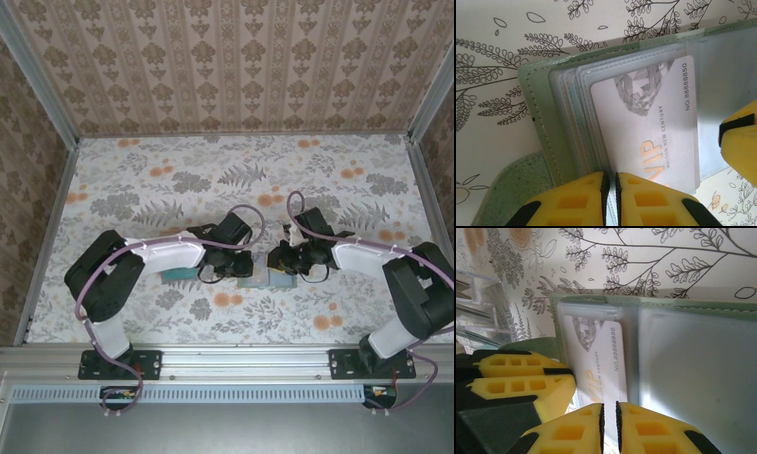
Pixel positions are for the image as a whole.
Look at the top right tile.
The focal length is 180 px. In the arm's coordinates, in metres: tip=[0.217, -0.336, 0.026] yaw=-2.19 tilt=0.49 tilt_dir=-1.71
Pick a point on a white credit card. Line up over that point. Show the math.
White credit card: pixel (644, 127)
Spot straight below the gripper: (611, 180)
Error right in the picture ≈ 0.017 m
Error up in the picture ≈ 0.027 m
Picture right, in the arm's axes = (cos(yaw), sin(yaw)) = (cos(-2.19), sin(-2.19)) = (-0.580, -0.814)
Picture up, in the arm's axes = (-sin(yaw), cos(yaw)) = (0.814, -0.580)
Move = error right * picture right + error up * picture up = 0.017 * (-0.580, -0.814) + 0.027 * (0.814, -0.580) = (0.012, -0.029) m
Target = tip + move = (0.217, -0.336) + (0.012, -0.029) = (0.229, -0.365) m
Distance to move = sqrt(0.012^2 + (-0.029)^2) = 0.031 m
Lined up before moving (within 0.02 m)? 0.031 >= 0.02, so no
